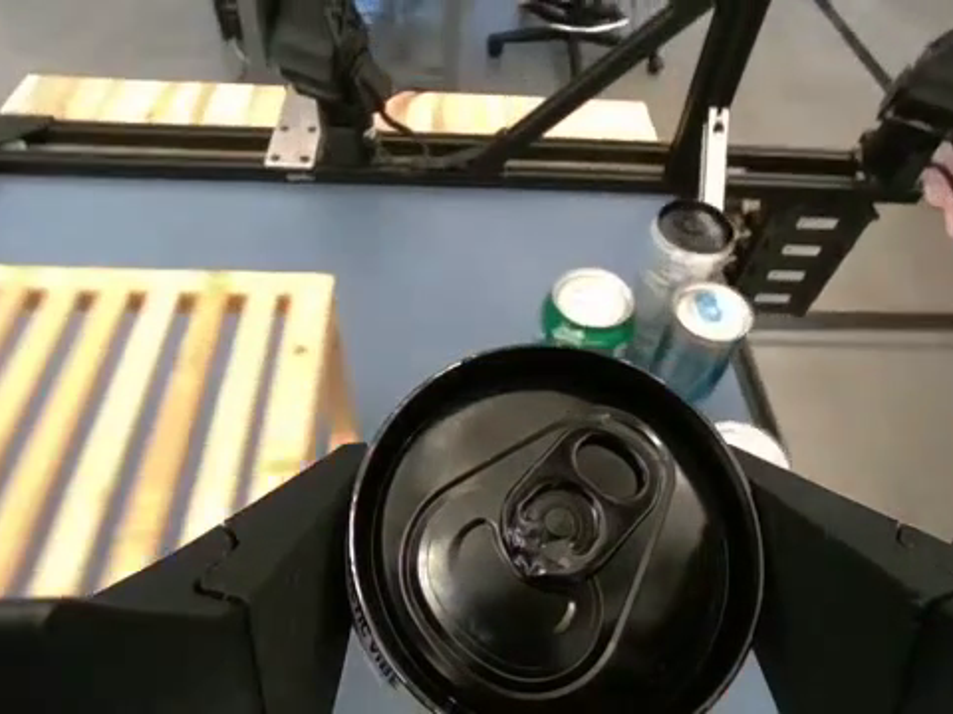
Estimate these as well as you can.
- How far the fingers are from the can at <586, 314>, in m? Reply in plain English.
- The gap is 0.338 m.
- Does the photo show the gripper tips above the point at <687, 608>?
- Yes.
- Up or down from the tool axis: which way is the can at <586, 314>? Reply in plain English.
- Shift down.
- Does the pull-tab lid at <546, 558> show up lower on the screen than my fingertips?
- Yes.
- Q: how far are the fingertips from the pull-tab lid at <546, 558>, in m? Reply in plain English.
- My estimate: 0.027 m.
